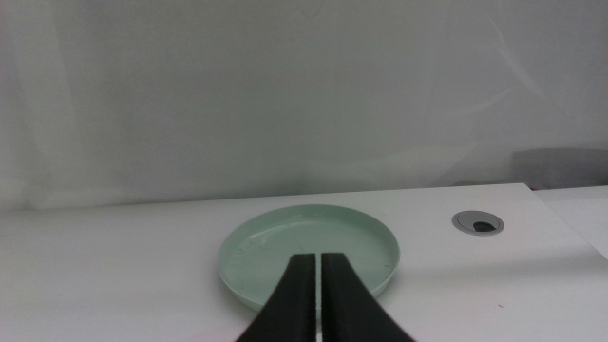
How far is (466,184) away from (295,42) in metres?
0.337

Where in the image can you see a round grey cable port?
(478, 223)

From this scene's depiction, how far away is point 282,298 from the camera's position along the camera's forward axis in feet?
0.296

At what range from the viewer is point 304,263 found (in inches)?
4.26

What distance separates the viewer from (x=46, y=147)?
0.564 meters

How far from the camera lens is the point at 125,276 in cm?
44.3

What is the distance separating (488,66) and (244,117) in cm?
33.6

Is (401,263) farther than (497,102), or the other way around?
(497,102)

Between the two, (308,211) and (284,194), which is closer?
(308,211)

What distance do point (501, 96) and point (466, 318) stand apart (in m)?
0.362

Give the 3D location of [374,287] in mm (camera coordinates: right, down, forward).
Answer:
(72, 106, 399)

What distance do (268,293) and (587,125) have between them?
21.44 inches

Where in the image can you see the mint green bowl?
(309, 249)

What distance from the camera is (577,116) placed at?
62.9 cm

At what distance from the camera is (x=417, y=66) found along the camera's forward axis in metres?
0.569

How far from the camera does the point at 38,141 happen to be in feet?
1.835

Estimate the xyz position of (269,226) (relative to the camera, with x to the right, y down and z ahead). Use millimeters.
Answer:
(-33, 63, 504)

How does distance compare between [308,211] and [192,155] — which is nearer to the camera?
[308,211]

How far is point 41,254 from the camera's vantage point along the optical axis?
494 millimetres
